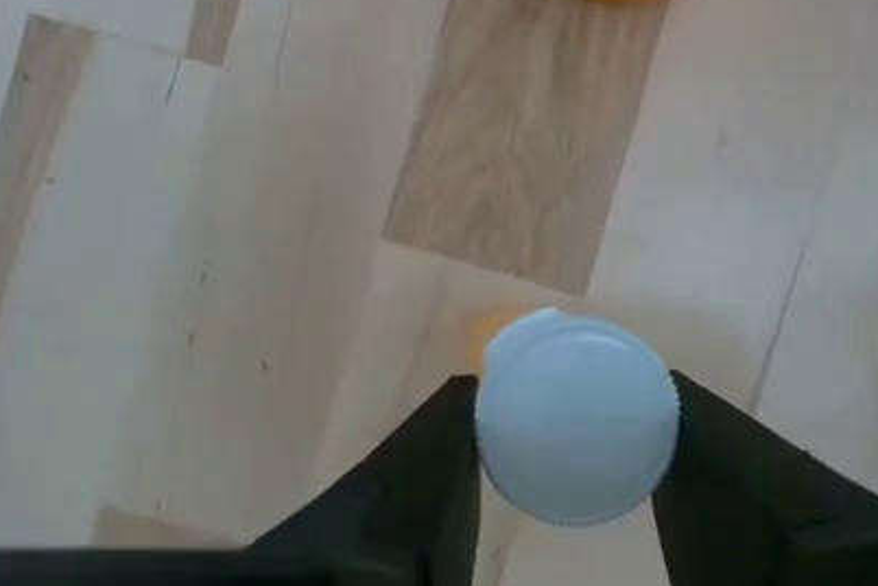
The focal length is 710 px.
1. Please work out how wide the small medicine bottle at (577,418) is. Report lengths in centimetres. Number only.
2.5
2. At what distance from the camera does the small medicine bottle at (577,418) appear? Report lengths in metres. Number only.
0.088
